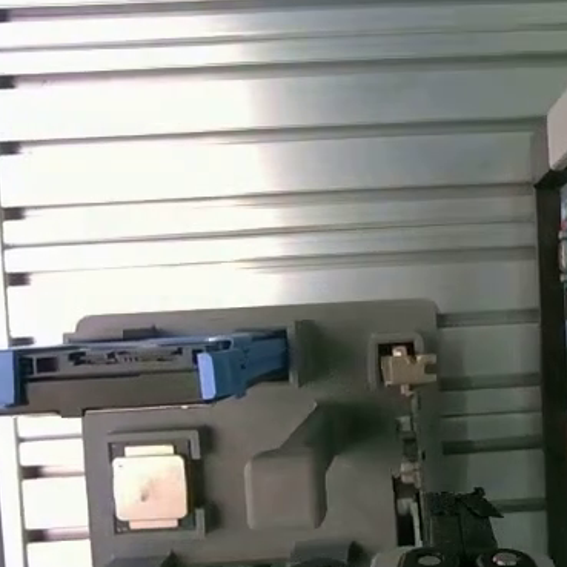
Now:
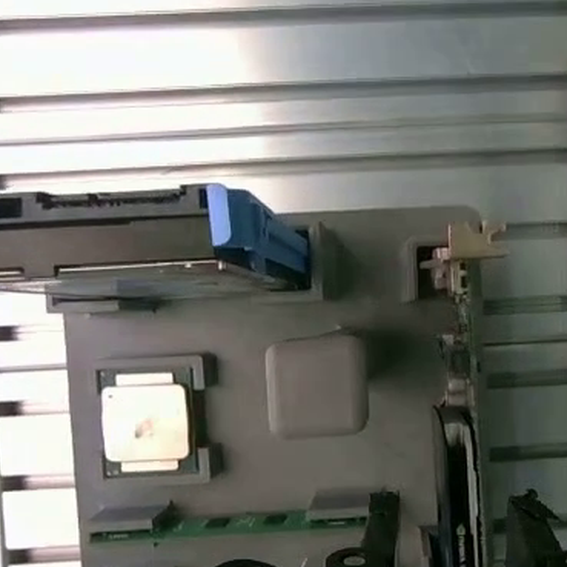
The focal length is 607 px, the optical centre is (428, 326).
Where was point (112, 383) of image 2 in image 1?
[122, 454]
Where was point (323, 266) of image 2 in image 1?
[300, 357]
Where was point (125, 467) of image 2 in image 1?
[132, 525]
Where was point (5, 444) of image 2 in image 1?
[29, 503]
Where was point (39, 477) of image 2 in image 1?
[59, 529]
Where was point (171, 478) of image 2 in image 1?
[172, 534]
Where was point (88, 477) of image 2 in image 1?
[101, 533]
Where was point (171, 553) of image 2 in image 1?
out of view
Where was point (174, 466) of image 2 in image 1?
[174, 524]
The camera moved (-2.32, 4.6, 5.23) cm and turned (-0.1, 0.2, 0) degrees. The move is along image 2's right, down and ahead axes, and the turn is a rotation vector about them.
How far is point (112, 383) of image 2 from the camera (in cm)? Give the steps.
Same point in image 1: (122, 454)
Lens distortion: small
Corrected for the turn = (122, 454) rotated by (0.1, -0.2, 0) degrees = (119, 453)
Shift in y = 453 − 383 = 70 px
Pixels from centre = 453 − 326 = 127 px
Depth = (focal length × move down − pixels from centre × move ahead) / shift = (607 × 4.6 − 127 × 5.23) / 70 = (2792.2 − 664.21) / 70 = 2127.99 / 70 = 30.4 cm
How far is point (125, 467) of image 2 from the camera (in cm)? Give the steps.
Same point in image 1: (132, 525)
Lens distortion: small
Corrected for the turn = (132, 525) rotated by (0.1, -0.2, 0) degrees = (130, 524)
Shift in y = 524 − 467 = 57 px
Pixels from centre = 524 − 326 = 198 px
Depth = (focal length × move down − pixels from centre × move ahead) / shift = (607 × 4.6 − 198 × 5.23) / 57 = (2792.2 − 1035.54) / 57 = 1756.66 / 57 = 30.8 cm
